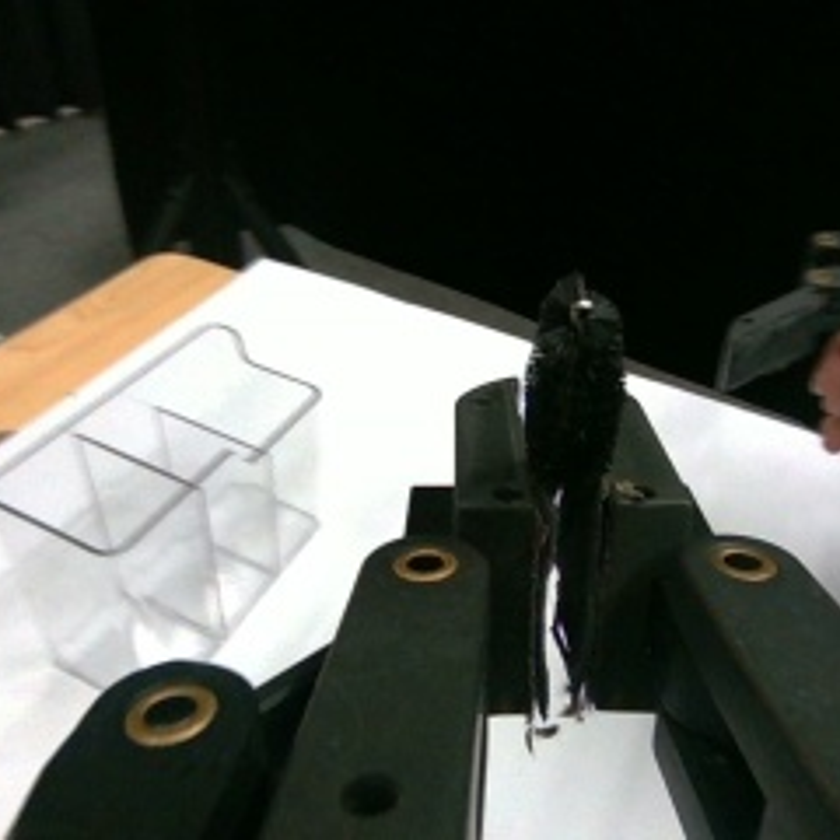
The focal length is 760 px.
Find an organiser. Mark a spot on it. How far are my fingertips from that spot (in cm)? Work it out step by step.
Where the fingertips would meet: at (533, 471), depth ≈ 11.4 cm
Organiser: at (141, 551), depth ≈ 25.3 cm
Forward = object depth - fingertip depth = 25.3 - 11.4 = 13.9 cm
Right of the fingertips ≈ -11.9 cm
Down from the fingertips ≈ 3.6 cm
Total distance = √(forward² + right² + down²) = √(13.9² + (-11.9)² + 3.6²) = 18.6 cm
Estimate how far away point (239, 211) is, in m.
1.442
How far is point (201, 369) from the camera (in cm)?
33.9
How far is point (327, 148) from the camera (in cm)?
147.1
